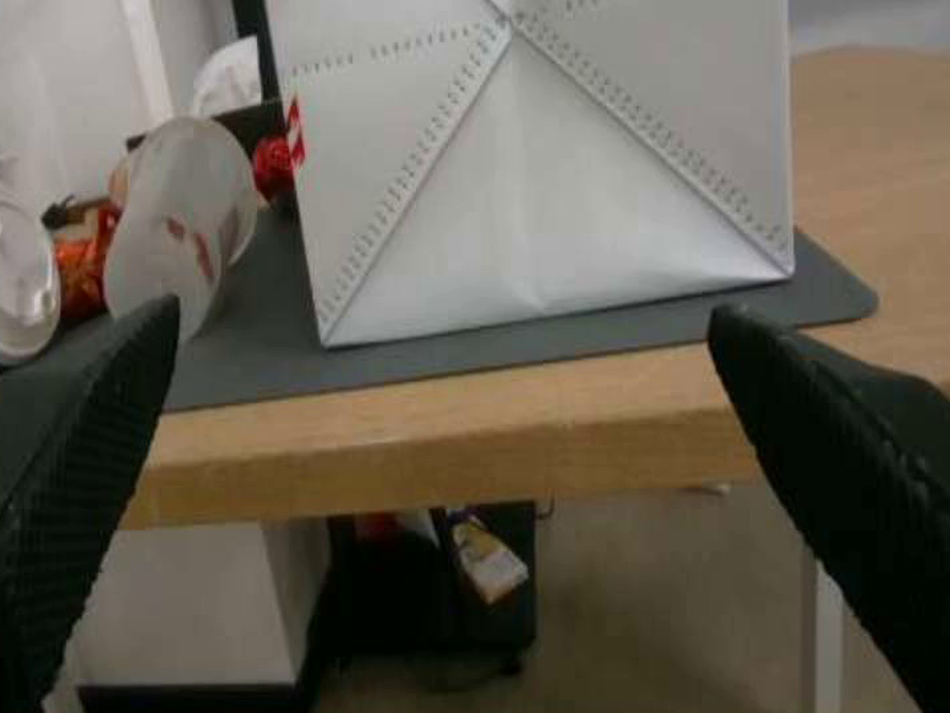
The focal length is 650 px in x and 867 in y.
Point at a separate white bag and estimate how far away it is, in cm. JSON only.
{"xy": [527, 5], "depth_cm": 24.4}
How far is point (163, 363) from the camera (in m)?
0.111
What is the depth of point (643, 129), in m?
0.242
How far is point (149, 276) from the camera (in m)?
0.335
